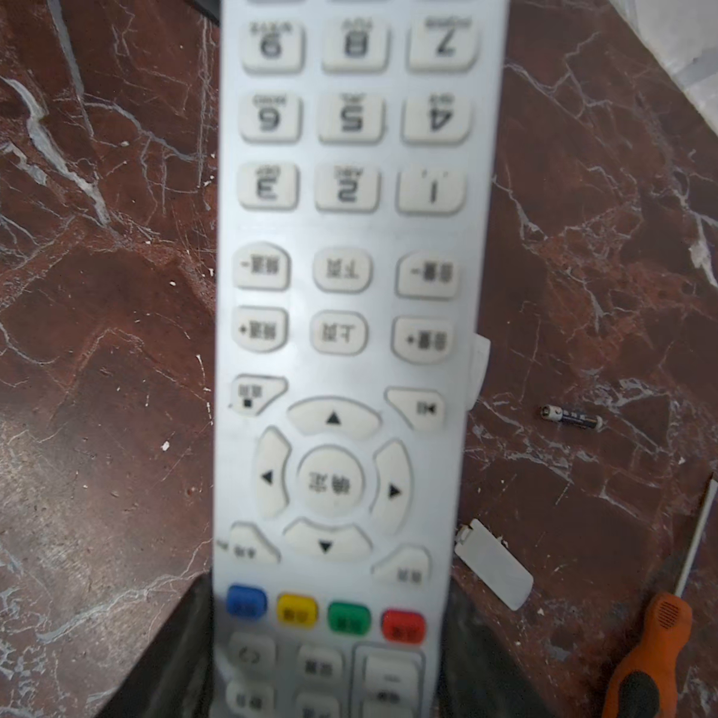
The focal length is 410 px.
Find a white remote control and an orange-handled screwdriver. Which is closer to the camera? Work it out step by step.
White remote control: at (362, 88), depth ≈ 6.6 cm
Orange-handled screwdriver: at (642, 686), depth ≈ 25.1 cm
Comparison: 6.6 < 25.1
Closer: white remote control
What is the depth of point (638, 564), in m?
0.29
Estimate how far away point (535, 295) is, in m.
0.31
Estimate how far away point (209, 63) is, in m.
0.29
